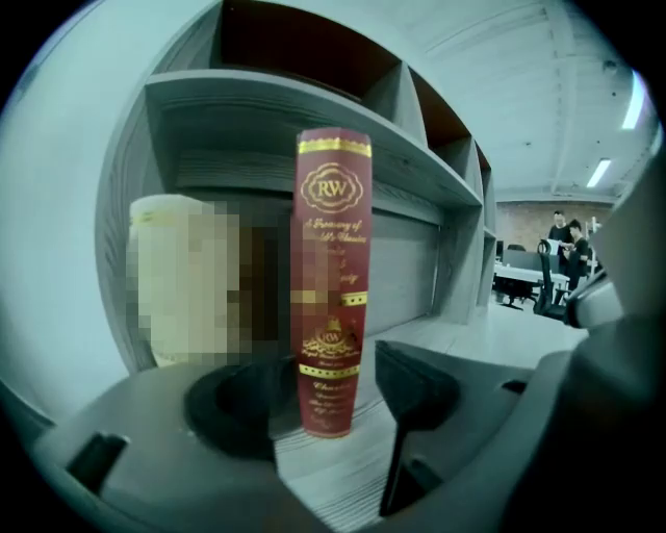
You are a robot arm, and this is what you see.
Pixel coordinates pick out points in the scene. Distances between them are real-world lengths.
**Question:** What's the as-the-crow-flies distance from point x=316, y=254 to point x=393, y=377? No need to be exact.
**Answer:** 8 centimeters

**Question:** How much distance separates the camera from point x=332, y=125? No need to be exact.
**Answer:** 13 centimeters

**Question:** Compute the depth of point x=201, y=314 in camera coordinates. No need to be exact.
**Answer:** 8 centimeters

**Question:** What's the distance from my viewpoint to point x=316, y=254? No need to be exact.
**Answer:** 10 centimeters

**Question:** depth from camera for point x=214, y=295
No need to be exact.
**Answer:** 9 centimeters

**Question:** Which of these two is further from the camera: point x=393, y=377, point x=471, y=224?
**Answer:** Point x=471, y=224

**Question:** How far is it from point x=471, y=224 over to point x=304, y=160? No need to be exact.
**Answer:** 47 centimeters

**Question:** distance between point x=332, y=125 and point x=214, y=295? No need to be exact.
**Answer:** 19 centimeters

